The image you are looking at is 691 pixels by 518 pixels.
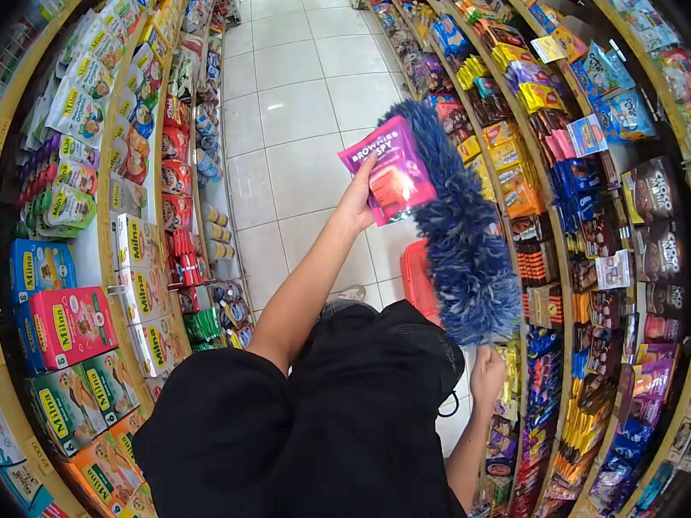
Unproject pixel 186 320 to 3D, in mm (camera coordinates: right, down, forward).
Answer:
(-505, 196, 724)

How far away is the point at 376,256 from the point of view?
1.259m

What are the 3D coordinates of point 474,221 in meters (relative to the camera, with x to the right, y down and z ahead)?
(0.187, -0.055, 0.354)

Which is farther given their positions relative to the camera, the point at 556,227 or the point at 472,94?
the point at 472,94

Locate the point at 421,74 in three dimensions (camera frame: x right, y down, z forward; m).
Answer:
(0.373, -0.910, 1.047)

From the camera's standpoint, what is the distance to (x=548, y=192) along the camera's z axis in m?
0.602

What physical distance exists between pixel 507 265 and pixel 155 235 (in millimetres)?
766

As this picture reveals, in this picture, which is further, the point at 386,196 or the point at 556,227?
the point at 556,227

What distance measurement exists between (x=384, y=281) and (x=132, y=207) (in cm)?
107.2

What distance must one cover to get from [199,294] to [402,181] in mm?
761

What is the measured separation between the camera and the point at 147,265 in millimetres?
492

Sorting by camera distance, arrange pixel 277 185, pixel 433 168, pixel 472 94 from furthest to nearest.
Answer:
pixel 277 185 > pixel 472 94 > pixel 433 168

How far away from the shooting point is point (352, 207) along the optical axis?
40.5cm

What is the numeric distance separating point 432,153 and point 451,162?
0.033m

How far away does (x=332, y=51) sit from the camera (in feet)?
4.181

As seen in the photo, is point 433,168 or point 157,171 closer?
point 433,168

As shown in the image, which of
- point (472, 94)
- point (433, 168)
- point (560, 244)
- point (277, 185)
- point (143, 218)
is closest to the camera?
point (433, 168)

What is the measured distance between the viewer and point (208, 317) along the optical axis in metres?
0.736

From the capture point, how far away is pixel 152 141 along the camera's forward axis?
1.906ft

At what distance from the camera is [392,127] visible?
0.396 m

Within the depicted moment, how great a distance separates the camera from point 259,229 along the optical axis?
1.206 meters

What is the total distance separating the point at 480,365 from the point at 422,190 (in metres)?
0.307

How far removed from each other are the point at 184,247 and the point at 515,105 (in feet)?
3.668
